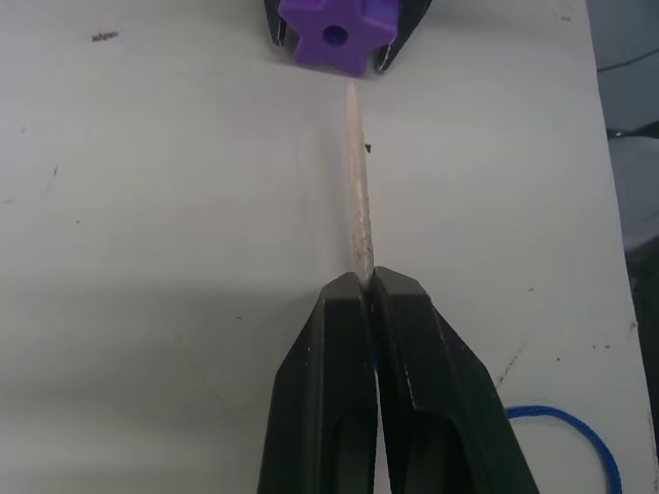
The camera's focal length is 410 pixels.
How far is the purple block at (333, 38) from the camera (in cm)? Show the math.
Physical size: about 2.9 cm
Edge pixels: (300, 38), (394, 38)
Apparent size = 394 - 300 = 94 px
Depth = focal length * physical size / apparent size = 410 * 2.9 / 94 = 12.6 cm
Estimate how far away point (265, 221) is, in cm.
11.4
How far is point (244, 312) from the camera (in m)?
0.105
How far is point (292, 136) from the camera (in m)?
0.124
